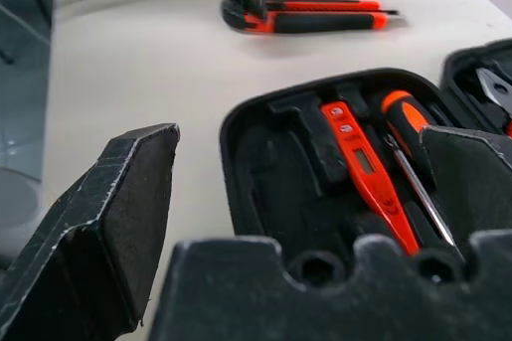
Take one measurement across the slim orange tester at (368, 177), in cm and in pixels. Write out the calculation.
Real size ≈ 1.8 cm
Edge pixels: (355, 184), (385, 169)
Size in pixels = √((385 - 355)² + (184 - 169)²) = 34 px
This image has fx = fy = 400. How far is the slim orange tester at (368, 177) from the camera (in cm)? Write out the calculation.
Depth = focal length · real size / size in pixels = 400 · 1.8 / 34 = 21.2 cm
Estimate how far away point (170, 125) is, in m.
0.097
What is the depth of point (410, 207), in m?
0.196
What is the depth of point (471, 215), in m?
0.079
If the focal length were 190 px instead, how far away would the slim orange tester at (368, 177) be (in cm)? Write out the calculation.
Depth = focal length · real size / size in pixels = 190 · 1.8 / 34 = 10.1 cm
